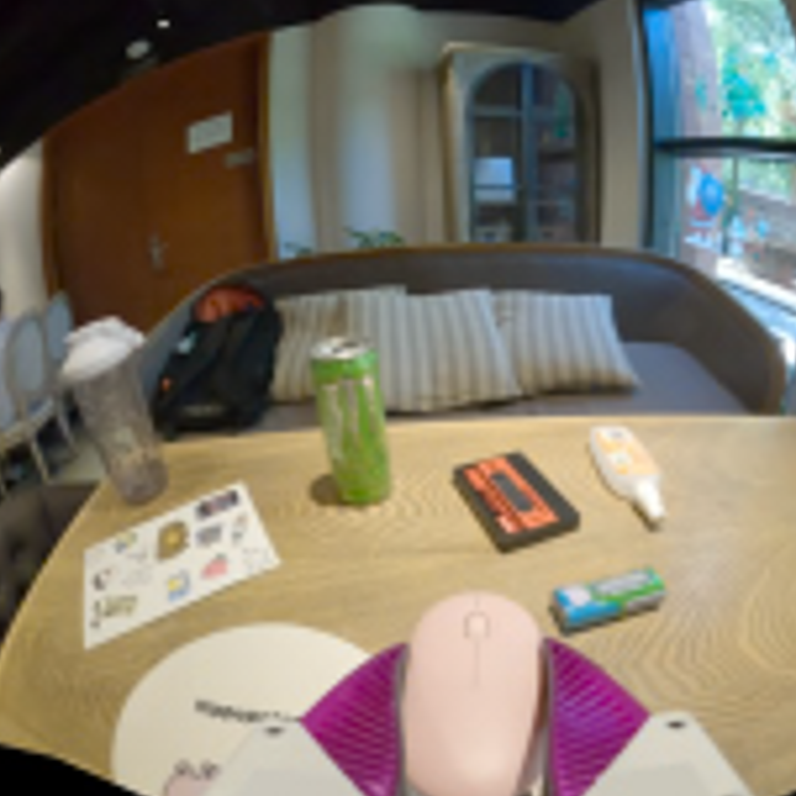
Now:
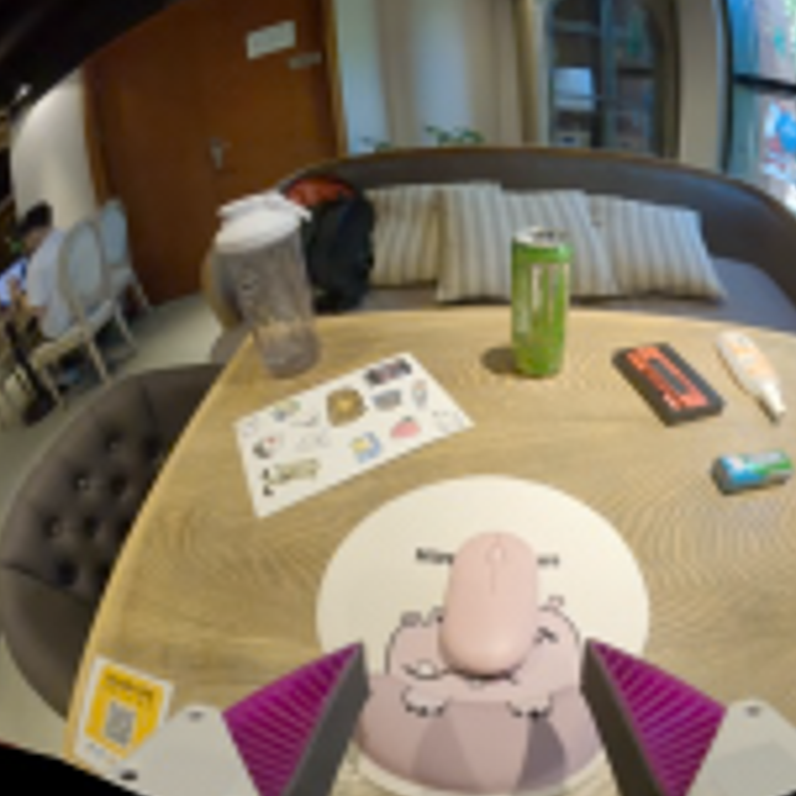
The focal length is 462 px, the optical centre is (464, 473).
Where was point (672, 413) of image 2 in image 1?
[507, 538]
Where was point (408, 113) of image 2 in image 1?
[334, 213]
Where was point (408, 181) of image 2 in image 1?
[315, 289]
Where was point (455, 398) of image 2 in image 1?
[270, 533]
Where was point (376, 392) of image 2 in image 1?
[202, 526]
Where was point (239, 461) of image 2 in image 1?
[81, 591]
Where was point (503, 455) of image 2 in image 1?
[301, 600]
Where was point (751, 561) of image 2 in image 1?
hidden
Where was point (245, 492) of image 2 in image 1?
[79, 623]
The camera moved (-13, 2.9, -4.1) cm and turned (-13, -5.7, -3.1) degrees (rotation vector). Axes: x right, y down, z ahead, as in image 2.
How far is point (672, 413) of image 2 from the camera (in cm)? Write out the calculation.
Match in image 1: (507, 538)
Lens distortion: too large to triangulate
Depth ≈ 41.3 cm
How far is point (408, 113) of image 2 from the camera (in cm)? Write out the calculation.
Match in image 1: (334, 213)
Lens distortion: too large to triangulate
Depth ≈ 202.3 cm
